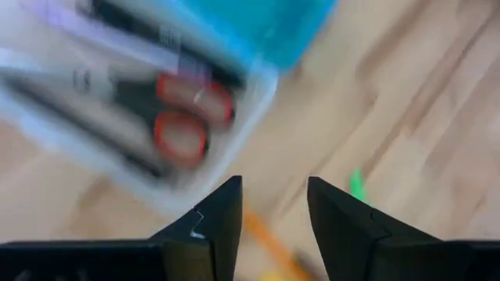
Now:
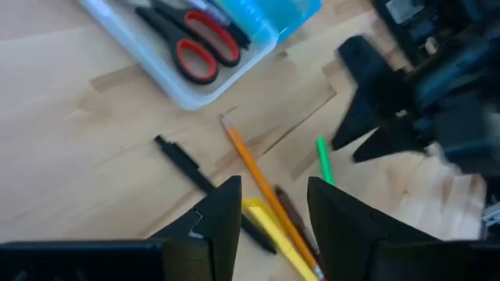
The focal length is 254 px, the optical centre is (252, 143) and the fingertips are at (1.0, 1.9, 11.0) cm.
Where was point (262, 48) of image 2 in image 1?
[262, 93]
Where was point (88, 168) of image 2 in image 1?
out of view
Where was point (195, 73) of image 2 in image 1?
[184, 151]
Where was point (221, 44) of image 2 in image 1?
[209, 99]
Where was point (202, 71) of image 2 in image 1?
[191, 146]
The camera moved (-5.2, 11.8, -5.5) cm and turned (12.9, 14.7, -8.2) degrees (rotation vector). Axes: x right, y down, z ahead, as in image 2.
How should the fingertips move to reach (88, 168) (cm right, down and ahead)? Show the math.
Same point in image 1: out of view, so can't triangulate
Depth: about 17.7 cm
Right of the camera = (x - centre x) * depth / focal length = (88 - 252) * 17.7 / 254 = -11.4 cm
Down from the camera = (y - centre y) * depth / focal length = (168 - 143) * 17.7 / 254 = 1.7 cm
Offset = (right, down, depth) - fingertips = (-11.4, 1.7, 17.7) - (1.0, 1.9, 11.0) = (-12.4, -0.2, 6.7) cm
Would the fingertips close on that exact spot? no
